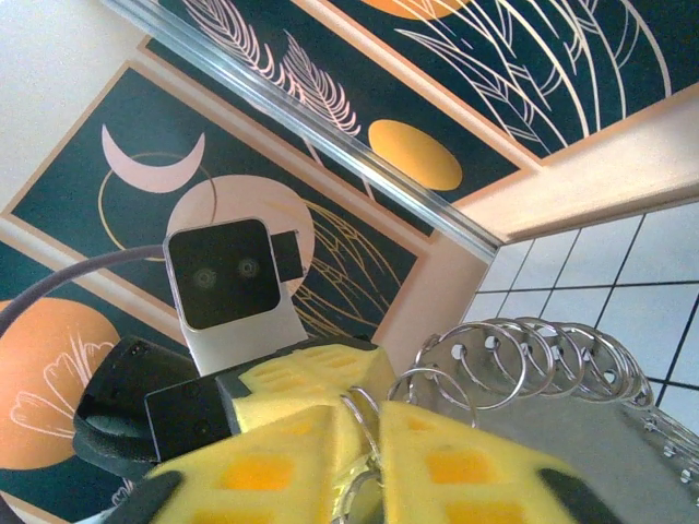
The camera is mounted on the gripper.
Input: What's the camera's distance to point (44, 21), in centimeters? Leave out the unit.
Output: 70.3
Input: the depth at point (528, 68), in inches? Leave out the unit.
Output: 17.4
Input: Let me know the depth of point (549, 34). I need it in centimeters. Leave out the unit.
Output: 39.5
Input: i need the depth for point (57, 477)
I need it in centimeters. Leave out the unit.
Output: 65.3
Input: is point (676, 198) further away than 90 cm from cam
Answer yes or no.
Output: No
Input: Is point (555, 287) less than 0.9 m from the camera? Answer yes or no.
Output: Yes
